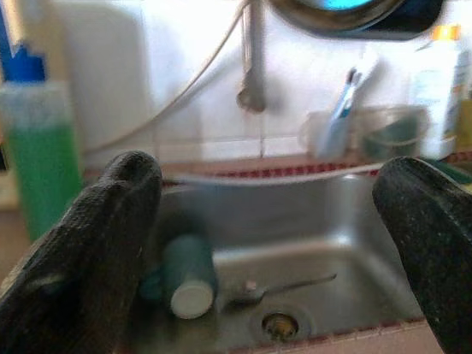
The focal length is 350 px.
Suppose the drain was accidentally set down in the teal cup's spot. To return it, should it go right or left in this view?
right
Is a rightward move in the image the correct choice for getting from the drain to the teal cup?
no
